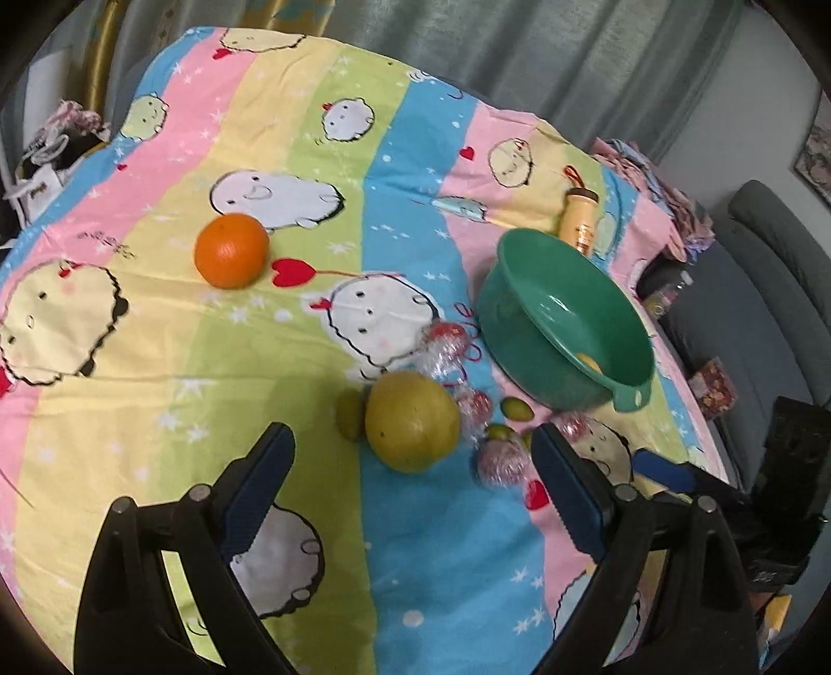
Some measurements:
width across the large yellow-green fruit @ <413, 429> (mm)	53
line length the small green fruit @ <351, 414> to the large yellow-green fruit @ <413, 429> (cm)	4.6
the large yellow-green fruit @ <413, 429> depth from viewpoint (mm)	163
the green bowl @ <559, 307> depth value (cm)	37.8
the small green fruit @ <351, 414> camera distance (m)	0.189
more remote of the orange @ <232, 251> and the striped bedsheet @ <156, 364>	orange
